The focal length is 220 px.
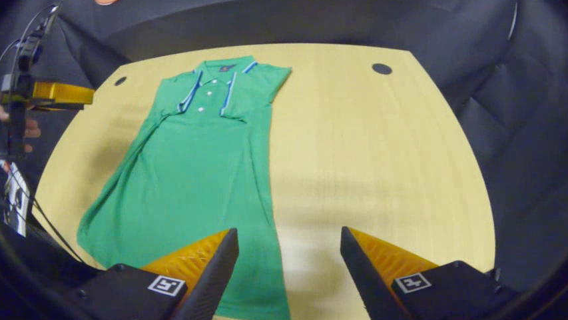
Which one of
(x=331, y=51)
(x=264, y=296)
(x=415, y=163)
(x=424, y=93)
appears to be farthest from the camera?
(x=331, y=51)

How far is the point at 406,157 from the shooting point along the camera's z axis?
1.000ft

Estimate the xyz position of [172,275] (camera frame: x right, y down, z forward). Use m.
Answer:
(-0.055, 0.067, 0.082)

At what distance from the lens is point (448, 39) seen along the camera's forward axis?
416 millimetres

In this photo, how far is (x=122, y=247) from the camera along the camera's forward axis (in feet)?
0.763

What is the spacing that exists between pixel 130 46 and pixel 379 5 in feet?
2.873

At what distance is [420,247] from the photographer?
0.220m

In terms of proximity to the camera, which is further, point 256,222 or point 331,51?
point 331,51

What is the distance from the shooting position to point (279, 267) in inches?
8.96

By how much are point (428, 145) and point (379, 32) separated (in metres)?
0.443

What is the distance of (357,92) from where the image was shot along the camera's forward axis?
410 millimetres

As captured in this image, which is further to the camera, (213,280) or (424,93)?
(424,93)

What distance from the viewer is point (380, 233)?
0.796ft

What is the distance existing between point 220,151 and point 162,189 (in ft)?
0.386

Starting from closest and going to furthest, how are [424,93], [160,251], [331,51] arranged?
[160,251]
[424,93]
[331,51]

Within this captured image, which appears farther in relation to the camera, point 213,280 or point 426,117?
point 426,117

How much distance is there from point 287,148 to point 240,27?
483 millimetres

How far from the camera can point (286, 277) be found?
22.2 centimetres

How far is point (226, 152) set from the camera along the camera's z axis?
33.4 cm

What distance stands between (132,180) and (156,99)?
0.247 meters

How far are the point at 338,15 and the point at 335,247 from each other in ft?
2.057

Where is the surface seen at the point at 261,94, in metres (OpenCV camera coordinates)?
(-0.046, -0.150, 0.412)

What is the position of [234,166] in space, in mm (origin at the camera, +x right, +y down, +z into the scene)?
(-75, 12, 317)
